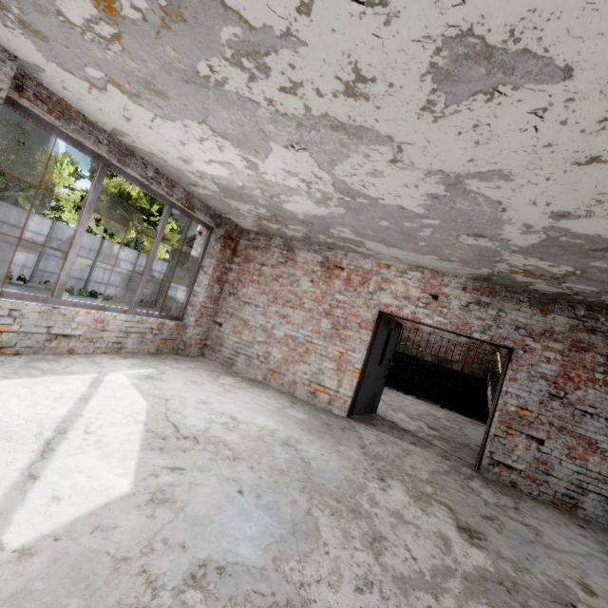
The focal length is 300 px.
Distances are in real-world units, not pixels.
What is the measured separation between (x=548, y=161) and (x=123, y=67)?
11.7ft

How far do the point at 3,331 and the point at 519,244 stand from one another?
20.8ft

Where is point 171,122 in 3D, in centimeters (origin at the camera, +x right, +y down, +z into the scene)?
(-146, -201, 336)

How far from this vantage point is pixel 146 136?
3.92 m

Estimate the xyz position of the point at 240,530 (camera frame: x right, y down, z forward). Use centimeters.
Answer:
(-45, 163, 218)

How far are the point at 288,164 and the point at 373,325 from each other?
3.59 metres

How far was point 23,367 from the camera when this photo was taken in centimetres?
366

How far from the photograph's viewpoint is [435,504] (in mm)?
3512

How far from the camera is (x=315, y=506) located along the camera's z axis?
2.75 m

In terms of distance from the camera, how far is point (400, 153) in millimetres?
2639

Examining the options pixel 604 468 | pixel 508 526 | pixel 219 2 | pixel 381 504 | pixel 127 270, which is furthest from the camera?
pixel 127 270

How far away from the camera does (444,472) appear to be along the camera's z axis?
4.64 meters

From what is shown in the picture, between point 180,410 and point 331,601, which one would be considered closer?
point 331,601

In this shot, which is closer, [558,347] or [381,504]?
[381,504]

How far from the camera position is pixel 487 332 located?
5371 mm

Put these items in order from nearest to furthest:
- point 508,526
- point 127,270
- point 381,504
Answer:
1. point 381,504
2. point 508,526
3. point 127,270

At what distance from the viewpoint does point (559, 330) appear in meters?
5.05

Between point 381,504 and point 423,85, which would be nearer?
point 423,85

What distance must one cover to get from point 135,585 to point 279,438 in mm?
2473

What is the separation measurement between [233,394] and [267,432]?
132 cm

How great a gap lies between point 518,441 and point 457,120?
5.20 m

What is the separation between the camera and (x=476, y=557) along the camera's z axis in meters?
2.76

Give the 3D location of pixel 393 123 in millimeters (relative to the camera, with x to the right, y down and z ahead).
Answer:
(681, -1373, 2307)
